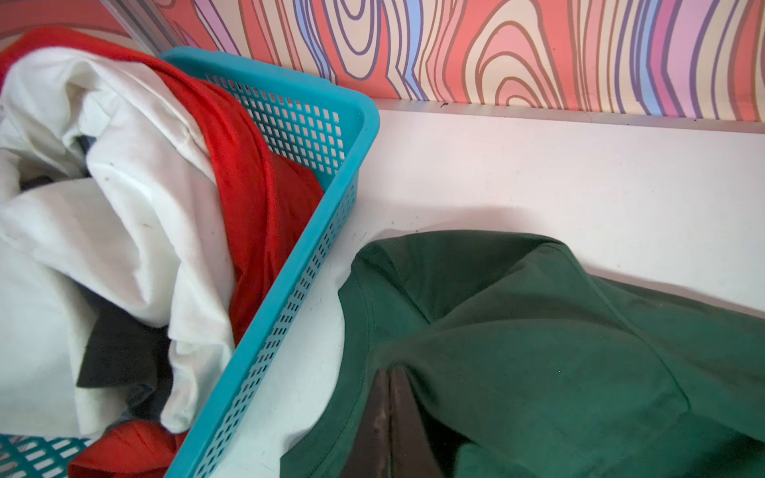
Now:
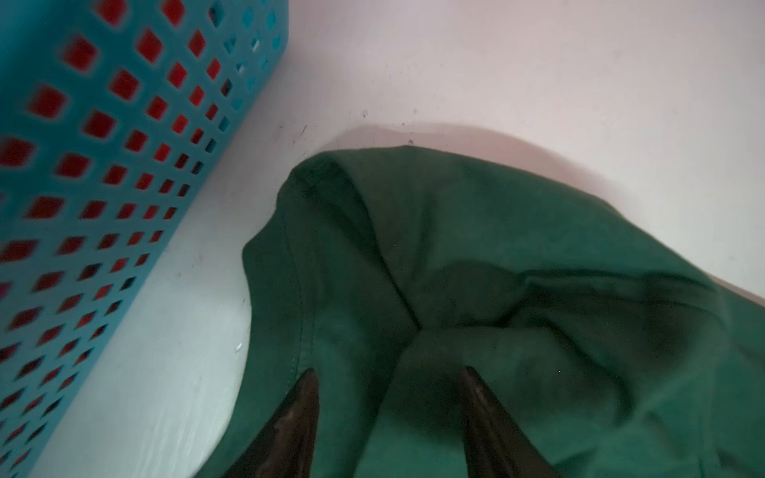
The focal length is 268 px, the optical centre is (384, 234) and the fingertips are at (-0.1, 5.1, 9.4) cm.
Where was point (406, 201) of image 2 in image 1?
[415, 257]
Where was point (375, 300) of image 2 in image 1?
[406, 306]
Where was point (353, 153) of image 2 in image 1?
[388, 239]
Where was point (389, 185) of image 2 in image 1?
[403, 252]
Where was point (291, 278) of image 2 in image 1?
[364, 300]
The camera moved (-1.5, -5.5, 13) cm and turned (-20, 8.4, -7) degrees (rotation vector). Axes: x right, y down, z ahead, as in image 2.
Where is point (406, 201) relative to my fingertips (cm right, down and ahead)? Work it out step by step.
Match in image 1: (415, 257)
Lens distortion: small, but non-square pixels can throw off triangulation
Depth by eye ≈ 12.4 cm
Right of the camera = (x - centre x) · depth / focal length = (406 - 384) · 12.4 / 268 = 1.0 cm
Down from the camera = (y - centre y) · depth / focal length = (201 - 234) · 12.4 / 268 = -1.5 cm
Offset = (right, down, depth) - fingertips = (1.0, -1.5, 12.4) - (-0.1, 5.1, 9.4) = (1.1, -6.6, 3.0) cm
Between the fingers? no
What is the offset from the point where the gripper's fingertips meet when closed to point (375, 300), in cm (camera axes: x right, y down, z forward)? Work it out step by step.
Match in image 1: (406, 306)
Lens distortion: small
Corrected for the turn = (406, 306) rotated by (20, -8.4, 7) degrees = (363, 210)
Disparity in y = 210 - 300 = -90 px
Pixels from centre = 210 - 234 = -24 px
Depth = (focal length · move down - pixels from centre · move ahead) / disparity = (268 · (-5.5) - (-24) · 13) / (-90) = (-1474 - (-312)) / (-90) = -1162 / (-90) = 12.9 cm
Right of the camera ≈ -0.4 cm
Down from the camera ≈ 2.9 cm
Offset = (right, down, depth) - fingertips = (-0.4, 2.9, 12.9) - (-0.1, 5.1, 9.4) = (-0.3, -2.2, 3.5) cm
Between the fingers? no
